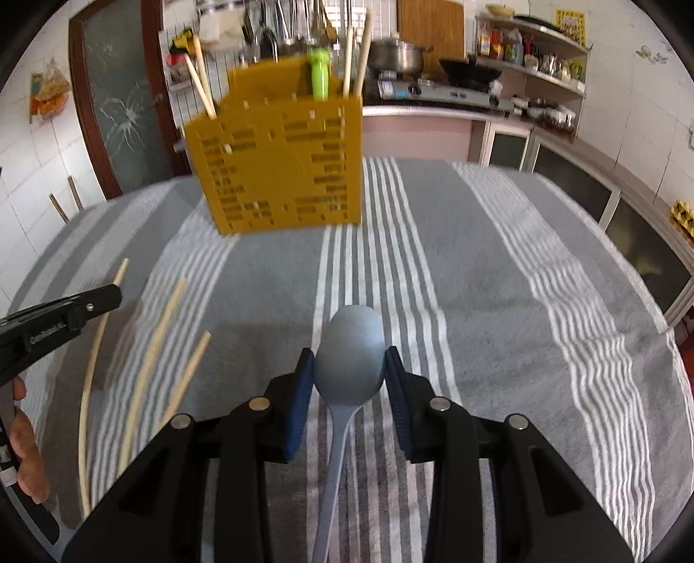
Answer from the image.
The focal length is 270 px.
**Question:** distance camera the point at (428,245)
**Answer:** Around 9.1 inches

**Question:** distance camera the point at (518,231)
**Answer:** Around 9.6 inches

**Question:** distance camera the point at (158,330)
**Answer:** Around 6.9 inches

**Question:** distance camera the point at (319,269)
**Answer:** Around 8.5 inches

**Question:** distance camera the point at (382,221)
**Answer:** Around 10.2 inches

